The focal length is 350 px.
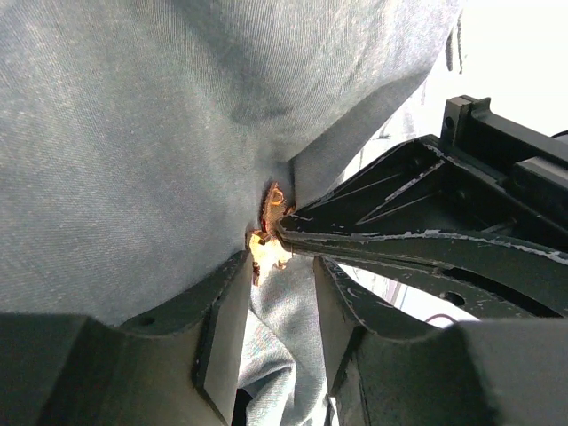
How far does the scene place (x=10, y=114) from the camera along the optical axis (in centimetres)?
6.6

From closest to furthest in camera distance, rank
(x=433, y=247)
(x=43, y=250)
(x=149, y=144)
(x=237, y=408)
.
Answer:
(x=43, y=250) < (x=149, y=144) < (x=433, y=247) < (x=237, y=408)

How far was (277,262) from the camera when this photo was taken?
0.569 ft

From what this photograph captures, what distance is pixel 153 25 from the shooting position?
3.60 inches

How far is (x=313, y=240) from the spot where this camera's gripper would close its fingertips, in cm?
1.8

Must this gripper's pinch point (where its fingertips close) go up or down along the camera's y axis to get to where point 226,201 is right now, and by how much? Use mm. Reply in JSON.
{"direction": "up", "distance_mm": 25}

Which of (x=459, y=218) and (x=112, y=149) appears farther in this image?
(x=459, y=218)

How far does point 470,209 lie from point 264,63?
10.5 cm

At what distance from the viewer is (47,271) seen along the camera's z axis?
0.076 meters

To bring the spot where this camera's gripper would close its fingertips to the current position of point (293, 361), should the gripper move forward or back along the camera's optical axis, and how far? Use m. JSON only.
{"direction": "forward", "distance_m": 0.026}

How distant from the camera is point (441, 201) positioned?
15.1 centimetres

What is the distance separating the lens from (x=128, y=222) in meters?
0.094

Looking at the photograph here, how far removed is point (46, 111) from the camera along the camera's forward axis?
0.235 ft

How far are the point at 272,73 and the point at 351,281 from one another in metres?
0.065

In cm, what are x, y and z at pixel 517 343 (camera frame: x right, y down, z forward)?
(2.2, 1.2, 3.3)

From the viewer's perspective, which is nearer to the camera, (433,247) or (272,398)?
(433,247)

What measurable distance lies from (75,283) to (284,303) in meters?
0.113

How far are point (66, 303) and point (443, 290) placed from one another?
0.132 m

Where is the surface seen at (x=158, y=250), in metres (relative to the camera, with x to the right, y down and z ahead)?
(-0.039, 0.010, 0.105)

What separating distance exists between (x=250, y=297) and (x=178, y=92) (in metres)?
0.094

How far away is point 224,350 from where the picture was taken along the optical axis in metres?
0.102

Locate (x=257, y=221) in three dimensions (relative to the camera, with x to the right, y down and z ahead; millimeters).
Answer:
(-13, 2, 158)

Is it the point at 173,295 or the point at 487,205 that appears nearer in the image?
the point at 173,295

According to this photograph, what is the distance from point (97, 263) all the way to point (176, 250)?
2.8 centimetres

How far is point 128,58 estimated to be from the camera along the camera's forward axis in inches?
3.42

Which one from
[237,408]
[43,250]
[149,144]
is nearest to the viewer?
[43,250]

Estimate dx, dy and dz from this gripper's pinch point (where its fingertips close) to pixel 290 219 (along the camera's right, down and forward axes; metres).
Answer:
(0.004, -0.018, 0.013)
